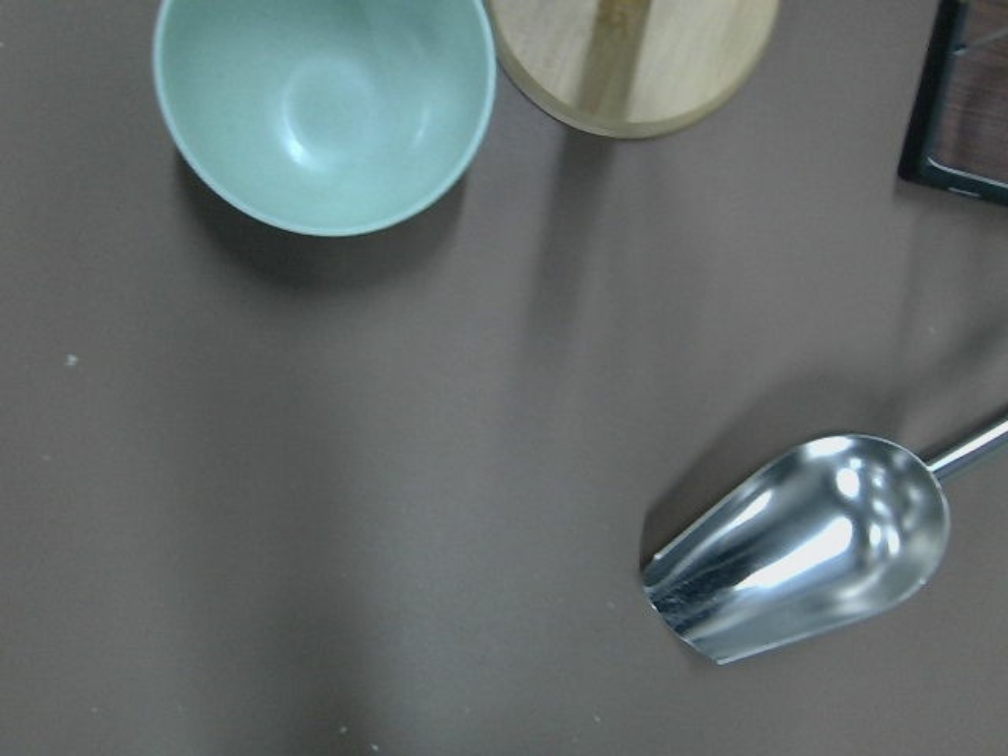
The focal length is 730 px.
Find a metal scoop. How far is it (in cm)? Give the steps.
Pixel: (830, 534)
Edges: (805, 443), (865, 617)
Size in pixels = √((865 - 805)² + (617 - 443)²) = 184 px
Physical size ≈ 9.4 cm
Depth = focal length · physical size / size in pixels = 730 · 9.4 / 184 = 37.3 cm
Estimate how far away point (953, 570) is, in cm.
39.4
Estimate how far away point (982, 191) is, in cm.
37.0
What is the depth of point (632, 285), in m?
0.362
